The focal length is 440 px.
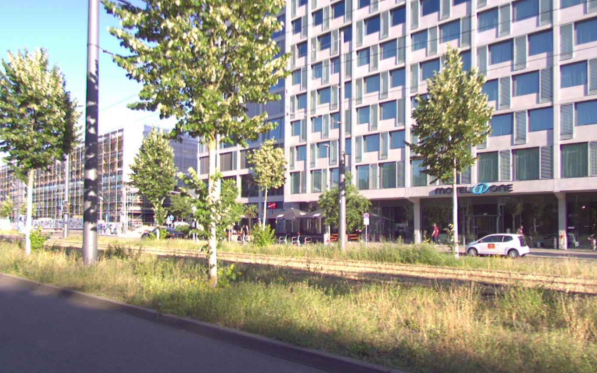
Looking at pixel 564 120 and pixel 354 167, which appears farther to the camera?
pixel 354 167

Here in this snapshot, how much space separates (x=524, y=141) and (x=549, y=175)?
3.03 meters

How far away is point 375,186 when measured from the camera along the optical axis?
42.1 m

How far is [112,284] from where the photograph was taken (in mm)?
8937

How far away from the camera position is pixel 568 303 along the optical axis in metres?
6.22

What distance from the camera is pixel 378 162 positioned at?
42.2m

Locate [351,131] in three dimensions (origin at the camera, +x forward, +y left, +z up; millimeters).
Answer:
(44356, -5229, 5243)

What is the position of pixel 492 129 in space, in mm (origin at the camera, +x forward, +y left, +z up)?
(16046, -6843, 1927)

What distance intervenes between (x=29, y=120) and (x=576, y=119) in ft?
111

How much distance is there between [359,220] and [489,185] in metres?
10.5

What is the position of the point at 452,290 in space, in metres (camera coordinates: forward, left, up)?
(7.90, -2.75, -1.81)

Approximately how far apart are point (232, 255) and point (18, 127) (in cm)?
949

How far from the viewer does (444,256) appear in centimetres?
1515

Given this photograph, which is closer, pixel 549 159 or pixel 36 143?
pixel 36 143

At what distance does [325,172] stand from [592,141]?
2288 centimetres

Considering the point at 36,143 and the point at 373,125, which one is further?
the point at 373,125

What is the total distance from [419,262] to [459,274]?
2967mm

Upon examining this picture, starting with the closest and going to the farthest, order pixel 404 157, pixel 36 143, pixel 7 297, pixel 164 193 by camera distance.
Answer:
pixel 7 297 → pixel 36 143 → pixel 164 193 → pixel 404 157

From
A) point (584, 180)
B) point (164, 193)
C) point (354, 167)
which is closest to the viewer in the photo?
point (164, 193)

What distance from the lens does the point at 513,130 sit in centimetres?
3478

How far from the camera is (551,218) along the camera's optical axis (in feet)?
256

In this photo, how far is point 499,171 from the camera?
1387 inches

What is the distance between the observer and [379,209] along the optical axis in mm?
44101
